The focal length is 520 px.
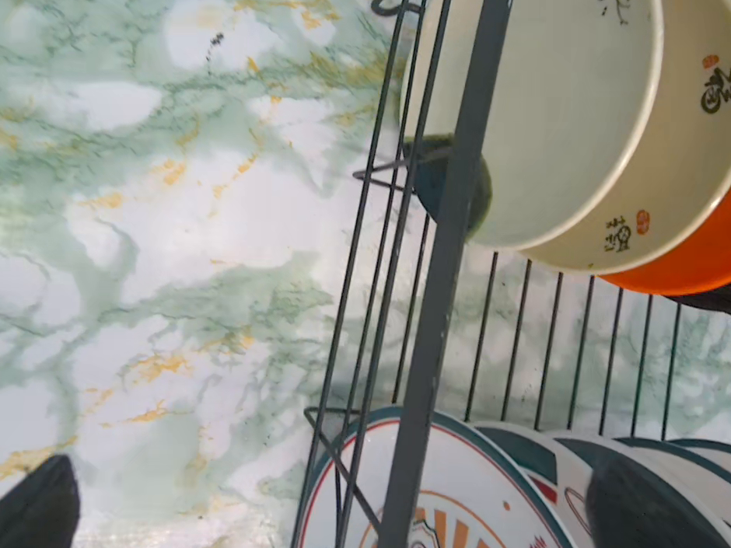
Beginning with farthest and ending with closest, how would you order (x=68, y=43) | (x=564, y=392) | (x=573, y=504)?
(x=564, y=392)
(x=68, y=43)
(x=573, y=504)

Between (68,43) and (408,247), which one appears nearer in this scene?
(68,43)

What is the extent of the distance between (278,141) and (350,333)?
0.367ft

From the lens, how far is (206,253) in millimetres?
274

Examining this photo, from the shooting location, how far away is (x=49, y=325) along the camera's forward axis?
0.247 meters

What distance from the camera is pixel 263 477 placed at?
30.2 cm

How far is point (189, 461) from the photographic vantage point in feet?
0.929

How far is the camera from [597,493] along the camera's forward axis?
0.282 feet

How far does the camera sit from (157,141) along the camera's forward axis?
0.256 m

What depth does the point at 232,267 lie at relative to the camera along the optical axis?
0.920 feet

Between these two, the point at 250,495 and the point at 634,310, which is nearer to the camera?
the point at 250,495

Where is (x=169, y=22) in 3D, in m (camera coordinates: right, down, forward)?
(-0.103, -0.124, 0.250)

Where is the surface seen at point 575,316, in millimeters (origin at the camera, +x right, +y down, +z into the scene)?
(145, 24, 386)

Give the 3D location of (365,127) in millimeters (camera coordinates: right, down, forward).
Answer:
(-1, -84, 303)

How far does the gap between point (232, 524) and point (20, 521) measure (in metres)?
0.227

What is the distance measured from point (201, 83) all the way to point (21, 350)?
5.90 inches

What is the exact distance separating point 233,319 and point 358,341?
0.248 feet

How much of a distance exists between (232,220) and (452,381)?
0.554ft

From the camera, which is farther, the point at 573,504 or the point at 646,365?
the point at 646,365

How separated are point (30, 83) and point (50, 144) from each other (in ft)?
0.094

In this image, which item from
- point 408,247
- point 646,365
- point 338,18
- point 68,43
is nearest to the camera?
point 68,43

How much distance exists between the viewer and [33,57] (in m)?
0.227

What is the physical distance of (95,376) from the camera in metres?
0.259
